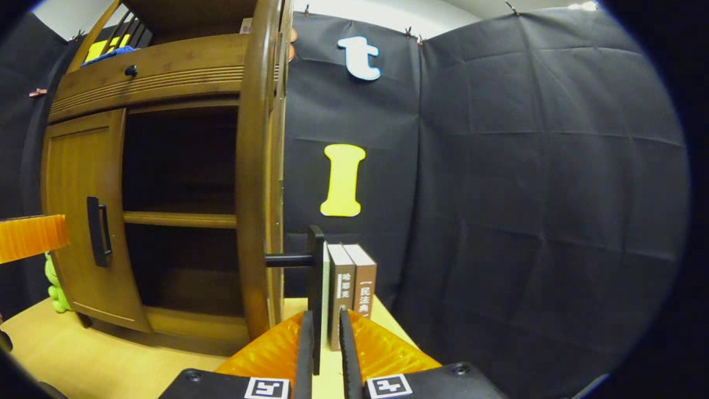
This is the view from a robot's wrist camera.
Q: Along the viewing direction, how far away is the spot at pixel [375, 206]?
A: 1070 millimeters
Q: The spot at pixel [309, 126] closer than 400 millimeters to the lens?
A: no
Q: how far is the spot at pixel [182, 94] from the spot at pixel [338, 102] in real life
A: 739 millimeters
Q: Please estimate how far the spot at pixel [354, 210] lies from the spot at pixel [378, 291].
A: 468 millimeters
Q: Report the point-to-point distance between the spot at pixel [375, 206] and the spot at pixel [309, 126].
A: 464 millimeters
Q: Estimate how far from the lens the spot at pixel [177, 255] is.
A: 660 millimeters
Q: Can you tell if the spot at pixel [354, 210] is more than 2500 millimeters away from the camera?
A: no
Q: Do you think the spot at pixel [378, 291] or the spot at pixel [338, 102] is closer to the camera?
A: the spot at pixel [338, 102]
